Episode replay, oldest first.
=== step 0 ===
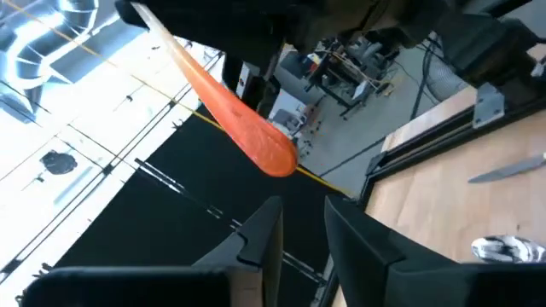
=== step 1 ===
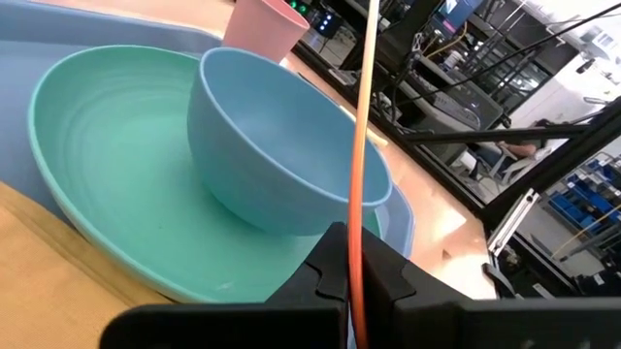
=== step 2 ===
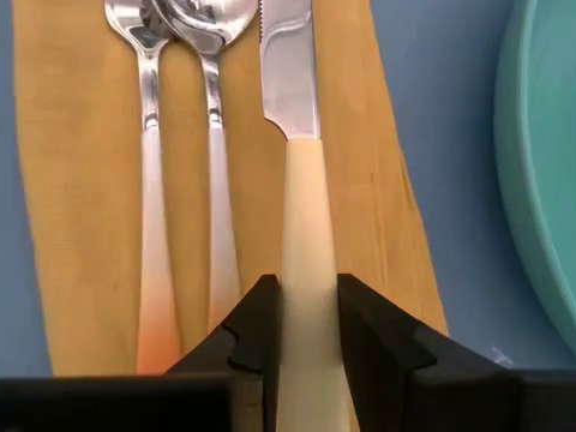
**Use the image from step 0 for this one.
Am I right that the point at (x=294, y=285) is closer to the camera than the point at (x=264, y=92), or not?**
Nope.

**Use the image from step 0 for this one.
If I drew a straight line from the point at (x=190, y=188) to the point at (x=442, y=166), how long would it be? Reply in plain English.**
Between the point at (x=190, y=188) and the point at (x=442, y=166), the distance is 192 centimetres.

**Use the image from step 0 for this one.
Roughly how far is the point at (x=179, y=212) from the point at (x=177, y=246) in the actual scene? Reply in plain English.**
A straight line from the point at (x=179, y=212) to the point at (x=177, y=246) would be 25 centimetres long.

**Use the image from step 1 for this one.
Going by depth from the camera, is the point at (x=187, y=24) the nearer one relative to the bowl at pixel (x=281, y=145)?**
Nope.

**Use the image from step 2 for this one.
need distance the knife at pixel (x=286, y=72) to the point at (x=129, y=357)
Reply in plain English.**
The distance separating the knife at pixel (x=286, y=72) and the point at (x=129, y=357) is roughly 10 centimetres.

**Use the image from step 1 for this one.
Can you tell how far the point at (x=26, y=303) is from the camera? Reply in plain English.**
The image puts the point at (x=26, y=303) at a depth of 12 centimetres.

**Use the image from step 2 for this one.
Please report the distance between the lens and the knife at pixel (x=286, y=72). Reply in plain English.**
The z-distance from the camera to the knife at pixel (x=286, y=72) is 12 centimetres.

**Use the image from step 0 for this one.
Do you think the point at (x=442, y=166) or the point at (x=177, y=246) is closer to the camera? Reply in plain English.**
Of the two, the point at (x=442, y=166) and the point at (x=177, y=246), the one nearest the camera is the point at (x=442, y=166).

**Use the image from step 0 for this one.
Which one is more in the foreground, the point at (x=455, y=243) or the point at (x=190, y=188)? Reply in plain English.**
Of the point at (x=190, y=188) and the point at (x=455, y=243), the one nearer the lens is the point at (x=455, y=243).

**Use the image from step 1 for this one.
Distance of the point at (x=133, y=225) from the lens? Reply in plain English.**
In camera coordinates, the point at (x=133, y=225) has a depth of 17 centimetres.

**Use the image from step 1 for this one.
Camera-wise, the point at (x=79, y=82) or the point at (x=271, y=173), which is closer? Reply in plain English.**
Of the point at (x=79, y=82) and the point at (x=271, y=173), the shallower in depth is the point at (x=271, y=173).

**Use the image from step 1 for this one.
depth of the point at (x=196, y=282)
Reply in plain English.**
In camera coordinates, the point at (x=196, y=282) has a depth of 17 centimetres.

